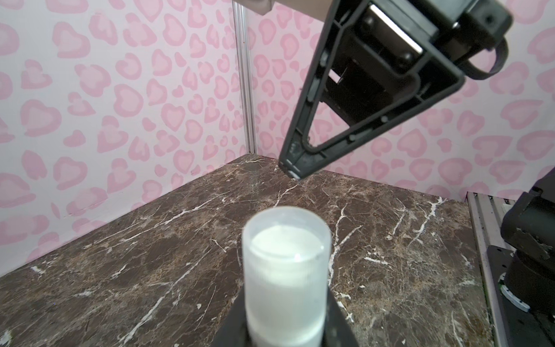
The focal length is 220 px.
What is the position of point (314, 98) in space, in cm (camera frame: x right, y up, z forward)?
(1.8, 3.4, 10.5)

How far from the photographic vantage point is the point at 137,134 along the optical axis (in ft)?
1.920

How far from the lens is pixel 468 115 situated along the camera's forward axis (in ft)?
1.716

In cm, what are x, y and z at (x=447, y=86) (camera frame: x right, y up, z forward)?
(7.2, 3.4, 9.1)

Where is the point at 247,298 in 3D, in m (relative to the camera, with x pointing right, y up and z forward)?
(-0.008, -0.033, 0.065)

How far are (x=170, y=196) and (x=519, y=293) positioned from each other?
709 millimetres

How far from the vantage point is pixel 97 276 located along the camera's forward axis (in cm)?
40.0

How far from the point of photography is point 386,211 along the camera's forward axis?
518 millimetres

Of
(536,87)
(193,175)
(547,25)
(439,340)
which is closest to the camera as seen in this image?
(439,340)

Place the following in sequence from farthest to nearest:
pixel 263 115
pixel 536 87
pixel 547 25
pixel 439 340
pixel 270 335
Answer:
pixel 263 115 > pixel 536 87 > pixel 547 25 > pixel 439 340 > pixel 270 335

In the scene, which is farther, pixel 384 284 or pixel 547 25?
pixel 547 25

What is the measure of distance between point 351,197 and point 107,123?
61.3cm

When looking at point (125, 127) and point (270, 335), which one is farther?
point (125, 127)

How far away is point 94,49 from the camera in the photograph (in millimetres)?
486

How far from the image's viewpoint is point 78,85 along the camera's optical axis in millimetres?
476

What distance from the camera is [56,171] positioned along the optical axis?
0.475 metres

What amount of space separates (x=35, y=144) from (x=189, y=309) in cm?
42.8

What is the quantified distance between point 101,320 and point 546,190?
0.601 m

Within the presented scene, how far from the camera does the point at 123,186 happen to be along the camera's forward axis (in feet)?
1.911

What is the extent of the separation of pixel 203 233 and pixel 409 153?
579mm

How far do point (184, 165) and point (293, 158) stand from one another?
2.212ft

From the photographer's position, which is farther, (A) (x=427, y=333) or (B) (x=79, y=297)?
(B) (x=79, y=297)

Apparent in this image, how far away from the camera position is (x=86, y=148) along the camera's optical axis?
50.8 cm
